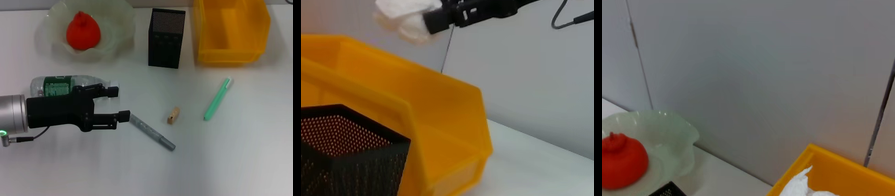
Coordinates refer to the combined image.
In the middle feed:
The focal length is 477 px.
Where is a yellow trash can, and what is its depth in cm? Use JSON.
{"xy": [422, 112], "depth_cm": 53.1}
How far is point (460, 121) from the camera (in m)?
0.517
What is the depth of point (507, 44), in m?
0.872
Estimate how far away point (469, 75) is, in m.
0.902
